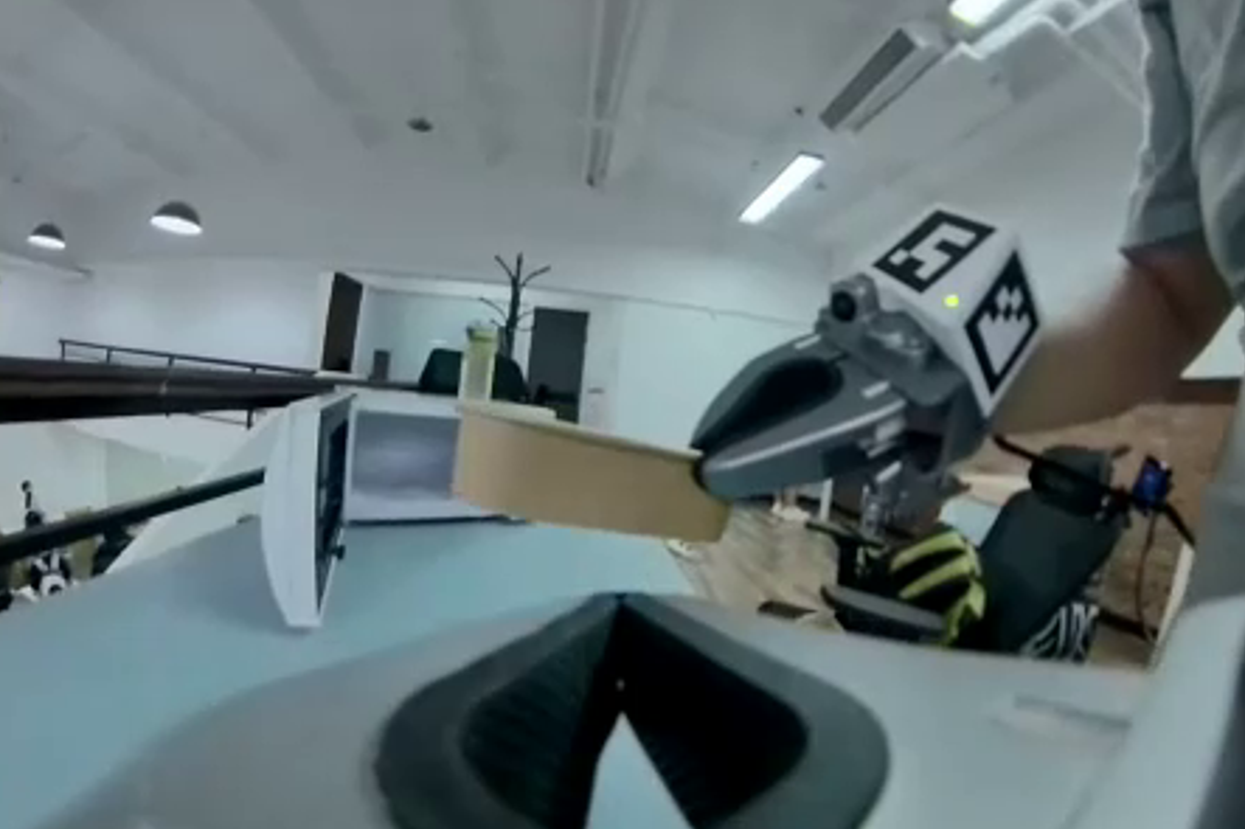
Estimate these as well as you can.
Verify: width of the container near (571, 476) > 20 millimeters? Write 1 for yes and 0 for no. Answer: 1
